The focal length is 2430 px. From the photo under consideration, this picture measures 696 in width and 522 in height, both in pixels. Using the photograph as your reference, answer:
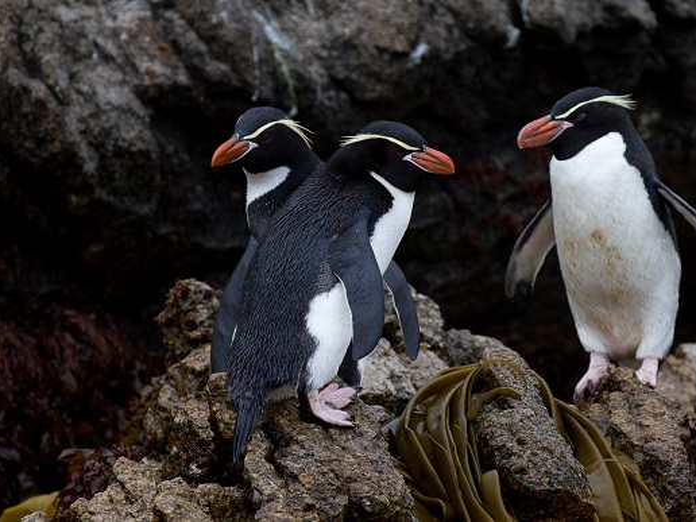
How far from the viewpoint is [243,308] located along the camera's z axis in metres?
7.96

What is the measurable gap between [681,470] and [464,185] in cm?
632

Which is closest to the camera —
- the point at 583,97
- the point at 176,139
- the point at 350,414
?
the point at 350,414

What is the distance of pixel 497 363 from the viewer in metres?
8.76

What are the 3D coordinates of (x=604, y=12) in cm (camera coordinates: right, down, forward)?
(155, -150, 1464)

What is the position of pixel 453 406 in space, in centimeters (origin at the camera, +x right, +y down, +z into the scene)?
(37, 51, 849)

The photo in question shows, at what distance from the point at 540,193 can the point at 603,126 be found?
4.41 metres

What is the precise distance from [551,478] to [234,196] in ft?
19.9

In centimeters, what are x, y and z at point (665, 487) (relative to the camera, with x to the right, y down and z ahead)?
(112, 80, 859)

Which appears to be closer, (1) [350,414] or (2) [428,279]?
(1) [350,414]

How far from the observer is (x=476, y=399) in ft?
27.8

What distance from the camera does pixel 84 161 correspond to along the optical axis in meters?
12.1

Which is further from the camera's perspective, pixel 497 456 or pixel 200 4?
pixel 200 4

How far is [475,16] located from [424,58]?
0.51m

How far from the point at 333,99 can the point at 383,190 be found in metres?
5.15

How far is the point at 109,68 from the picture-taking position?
12533 millimetres

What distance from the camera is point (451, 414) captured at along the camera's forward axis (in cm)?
845

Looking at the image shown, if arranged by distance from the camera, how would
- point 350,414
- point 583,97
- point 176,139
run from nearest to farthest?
1. point 350,414
2. point 583,97
3. point 176,139

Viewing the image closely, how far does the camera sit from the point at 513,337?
15.9 meters

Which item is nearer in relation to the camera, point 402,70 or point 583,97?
point 583,97

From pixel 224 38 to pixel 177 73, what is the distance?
0.38 meters

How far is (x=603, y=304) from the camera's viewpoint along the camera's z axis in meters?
11.3

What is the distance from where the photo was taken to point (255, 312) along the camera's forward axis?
7.70 m
